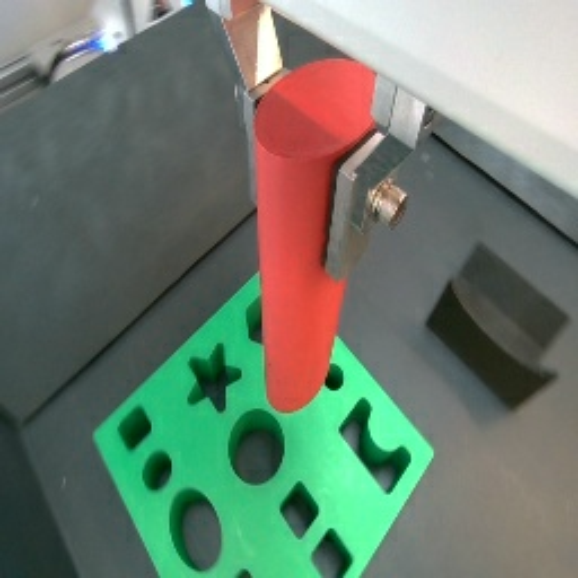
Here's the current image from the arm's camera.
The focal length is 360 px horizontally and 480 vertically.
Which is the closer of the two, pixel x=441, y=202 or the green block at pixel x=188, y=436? the green block at pixel x=188, y=436
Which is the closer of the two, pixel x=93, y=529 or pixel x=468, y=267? pixel x=93, y=529
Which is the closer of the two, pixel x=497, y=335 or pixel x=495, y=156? pixel x=497, y=335
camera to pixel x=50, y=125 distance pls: approx. 36.5 cm
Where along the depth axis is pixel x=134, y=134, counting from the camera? approx. 41.2 cm
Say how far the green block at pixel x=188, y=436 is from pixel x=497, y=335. approx. 35.3 cm
